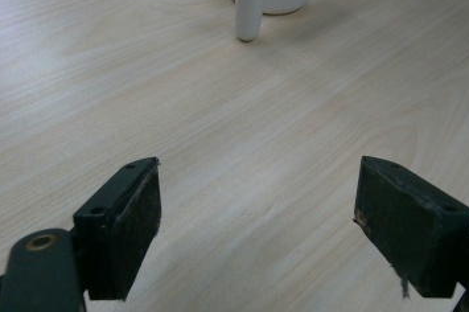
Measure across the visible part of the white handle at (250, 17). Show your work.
Physical span ≈ 1.7 cm
Opposite edges: (235, 17), (260, 17)
Apparent span = 260 − 235 = 25 px
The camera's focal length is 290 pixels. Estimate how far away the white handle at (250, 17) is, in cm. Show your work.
Depth = focal length × physical span / apparent span = 290 × 1.7 / 25 = 19.7 cm
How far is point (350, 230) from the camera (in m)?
0.136
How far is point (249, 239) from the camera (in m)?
0.130
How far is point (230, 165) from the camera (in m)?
0.150
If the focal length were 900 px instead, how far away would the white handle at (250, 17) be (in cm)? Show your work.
Depth = focal length × physical span / apparent span = 900 × 1.7 / 25 = 61.2 cm
